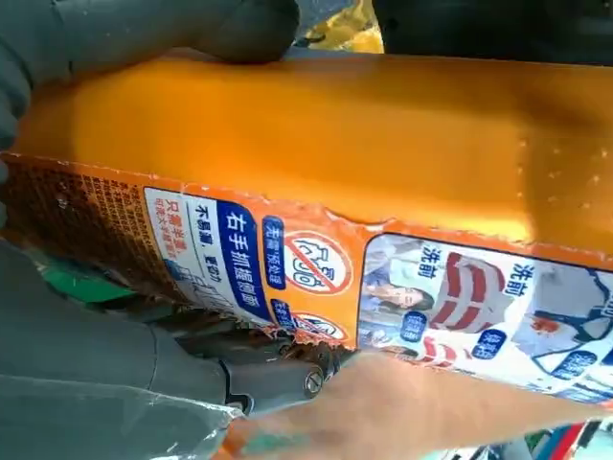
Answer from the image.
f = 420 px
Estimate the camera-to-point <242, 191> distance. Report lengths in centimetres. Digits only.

8.4

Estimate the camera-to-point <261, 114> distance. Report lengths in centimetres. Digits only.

8.5

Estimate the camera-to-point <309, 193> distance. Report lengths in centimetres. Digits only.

8.1

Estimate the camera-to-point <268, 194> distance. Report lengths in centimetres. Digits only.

8.3

